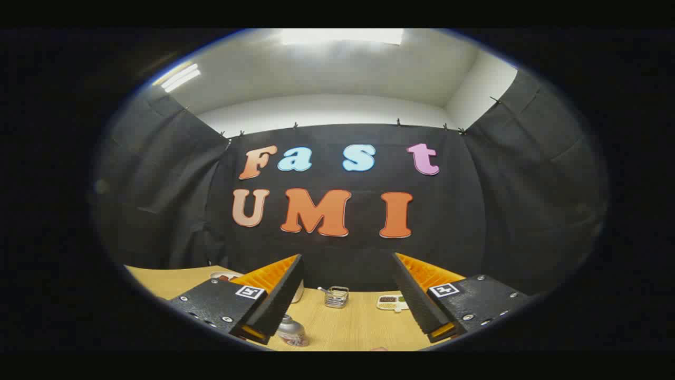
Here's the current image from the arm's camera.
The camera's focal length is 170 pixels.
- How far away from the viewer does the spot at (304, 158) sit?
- Around 97.0 cm.
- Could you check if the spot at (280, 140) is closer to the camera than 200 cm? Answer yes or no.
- Yes.
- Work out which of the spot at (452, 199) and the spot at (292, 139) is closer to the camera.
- The spot at (452, 199).
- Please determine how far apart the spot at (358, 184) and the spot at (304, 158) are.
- Around 36.9 cm.
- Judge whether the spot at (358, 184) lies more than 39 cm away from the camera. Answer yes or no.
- Yes.
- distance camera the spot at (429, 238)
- Around 78.0 cm.
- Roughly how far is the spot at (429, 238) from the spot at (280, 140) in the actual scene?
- Around 112.1 cm.
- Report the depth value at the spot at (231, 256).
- Around 86.7 cm.
